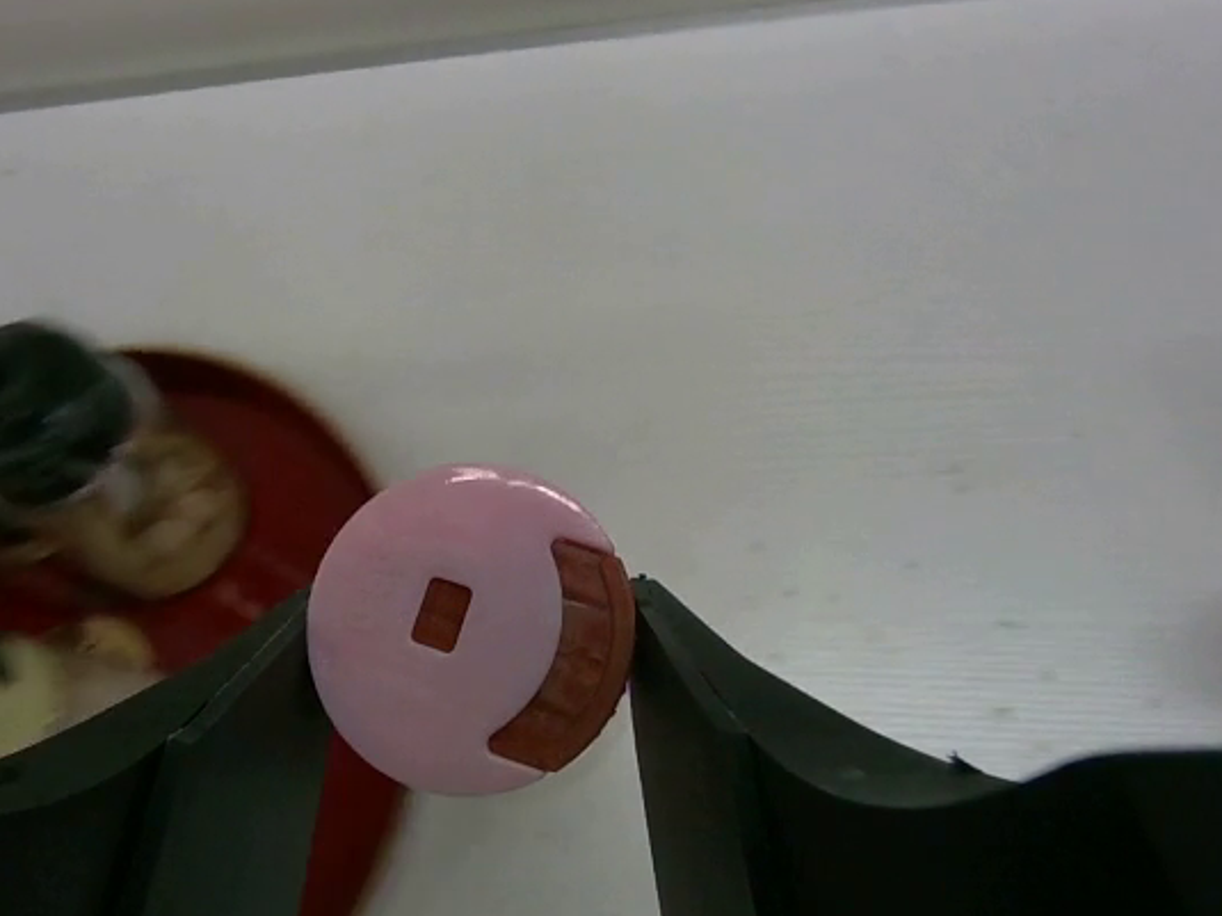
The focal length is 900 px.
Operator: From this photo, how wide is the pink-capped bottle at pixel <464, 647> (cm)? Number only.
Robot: 4.5
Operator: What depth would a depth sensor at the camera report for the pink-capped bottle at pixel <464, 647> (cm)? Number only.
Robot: 12.2
